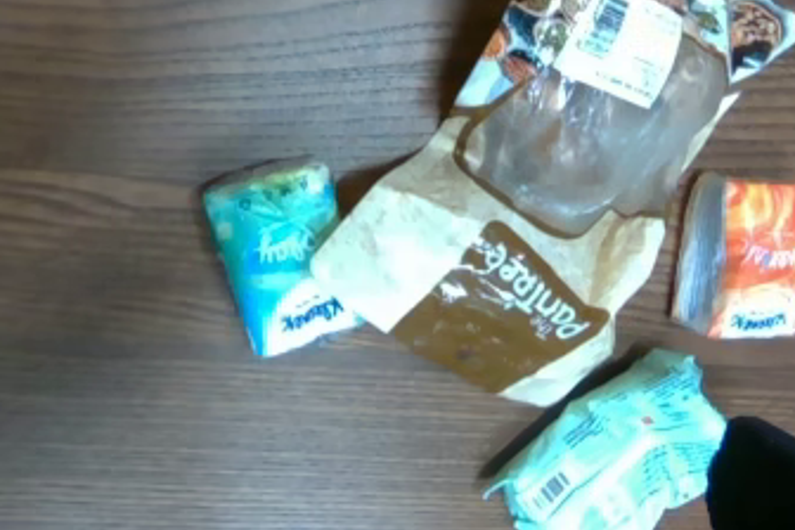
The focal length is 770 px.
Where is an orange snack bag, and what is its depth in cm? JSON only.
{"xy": [751, 218], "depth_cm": 35.1}
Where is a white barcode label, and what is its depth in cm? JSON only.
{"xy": [625, 34], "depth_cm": 29.4}
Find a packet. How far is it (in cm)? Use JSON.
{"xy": [613, 467], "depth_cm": 35.9}
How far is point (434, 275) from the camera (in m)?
0.305
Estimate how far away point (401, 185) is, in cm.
31.1
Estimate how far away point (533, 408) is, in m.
0.374
